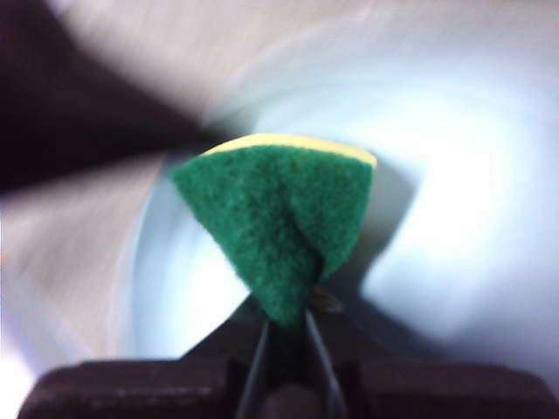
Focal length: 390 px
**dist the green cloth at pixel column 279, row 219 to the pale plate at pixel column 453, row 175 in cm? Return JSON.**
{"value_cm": 10.7}

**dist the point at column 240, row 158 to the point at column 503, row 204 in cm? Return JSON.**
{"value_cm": 12.2}

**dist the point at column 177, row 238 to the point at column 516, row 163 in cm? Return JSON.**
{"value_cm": 17.0}

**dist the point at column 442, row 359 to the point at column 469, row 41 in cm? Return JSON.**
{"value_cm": 15.0}

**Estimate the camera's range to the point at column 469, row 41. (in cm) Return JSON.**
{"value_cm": 19.3}

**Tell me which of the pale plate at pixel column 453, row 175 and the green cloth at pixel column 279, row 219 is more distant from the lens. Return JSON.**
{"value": "pale plate"}

